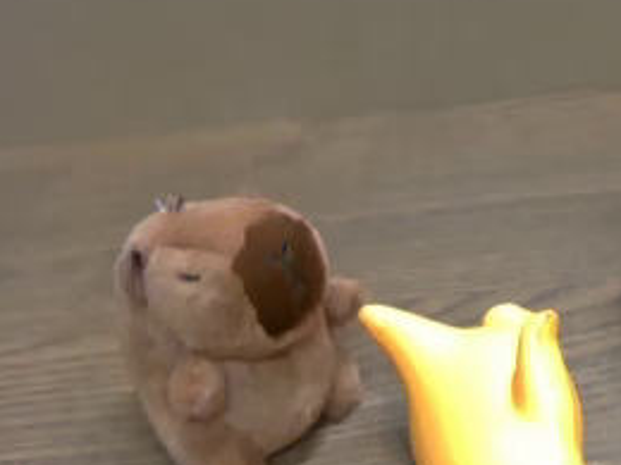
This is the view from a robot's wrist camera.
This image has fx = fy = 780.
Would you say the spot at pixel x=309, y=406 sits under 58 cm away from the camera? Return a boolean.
true
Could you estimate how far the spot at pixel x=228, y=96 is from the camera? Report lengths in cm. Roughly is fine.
61 cm or so.
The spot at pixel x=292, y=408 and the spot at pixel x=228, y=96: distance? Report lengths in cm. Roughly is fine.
The distance is about 36 cm.
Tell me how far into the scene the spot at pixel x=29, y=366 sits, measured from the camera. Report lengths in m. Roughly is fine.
Estimated at 0.41 m.
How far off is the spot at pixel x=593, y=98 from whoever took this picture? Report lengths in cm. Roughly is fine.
That's 58 cm.
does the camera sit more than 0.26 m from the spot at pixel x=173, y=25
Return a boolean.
true
